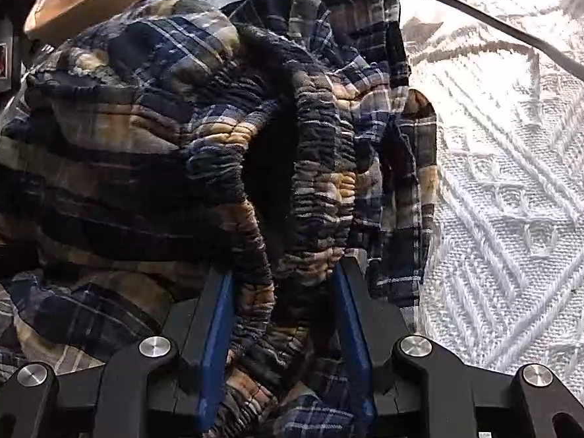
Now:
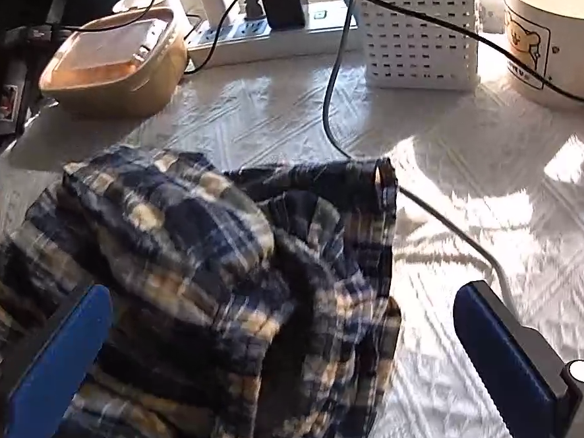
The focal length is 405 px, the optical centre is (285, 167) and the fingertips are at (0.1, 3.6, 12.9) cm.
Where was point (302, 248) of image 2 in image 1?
[276, 36]
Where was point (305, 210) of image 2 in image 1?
[279, 6]
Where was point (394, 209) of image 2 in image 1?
out of view
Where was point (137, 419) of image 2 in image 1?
[129, 289]
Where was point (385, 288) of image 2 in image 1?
[401, 74]
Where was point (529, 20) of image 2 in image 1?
out of view
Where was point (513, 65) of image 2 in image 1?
out of view
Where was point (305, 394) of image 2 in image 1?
[302, 216]
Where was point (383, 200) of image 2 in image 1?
out of view
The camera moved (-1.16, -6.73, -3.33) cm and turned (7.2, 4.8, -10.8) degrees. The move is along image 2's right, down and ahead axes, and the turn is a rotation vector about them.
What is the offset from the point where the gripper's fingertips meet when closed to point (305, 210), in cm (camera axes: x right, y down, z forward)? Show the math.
Match in image 1: (279, 6)
Lens distortion: small
Without the rotation = (279, 6) rotated by (-7.2, -4.8, 10.8) degrees = (271, 60)
Parallax in y = 60 − 210 = -150 px
Pixels from centre = 60 − 167 = -107 px
Depth = (focal length × move down − pixels from centre × move ahead) ÷ parallax = (405 × (-6.73) − (-107) × (-3.33)) ÷ (-150) = (-2725.65 − 356.31) ÷ (-150) = -3081.96 ÷ (-150) = 20.5 cm
Right of the camera = (x − centre x) × depth ÷ focal length = (305 − 285) × 20.5 ÷ 405 = 1.0 cm
Down from the camera = (y − centre y) × depth ÷ focal length = (210 − 167) × 20.5 ÷ 405 = 2.2 cm
Offset = (right, down, depth) − fingertips = (1.0, 2.2, 20.5) − (0.1, 3.6, 12.9) = (0.9, -1.4, 7.6) cm
Between the fingers? no
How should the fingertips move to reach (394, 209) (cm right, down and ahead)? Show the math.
Match in image 1: out of view, so can't triangulate
Estimated depth ≈ 20.4 cm
Right of the camera = (x − centre x) × depth ÷ focal length = (394 − 285) × 20.4 ÷ 405 = 5.5 cm
Down from the camera = (y − centre y) × depth ÷ focal length = (209 − 167) × 20.4 ÷ 405 = 2.1 cm
Offset = (right, down, depth) − fingertips = (5.5, 2.1, 20.4) − (0.1, 3.6, 12.9) = (5.4, -1.5, 7.5) cm
Between the fingers? no
